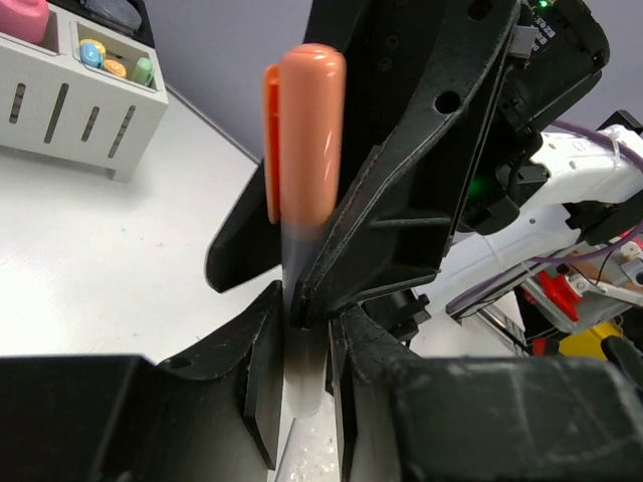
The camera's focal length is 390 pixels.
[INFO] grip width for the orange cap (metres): 0.02
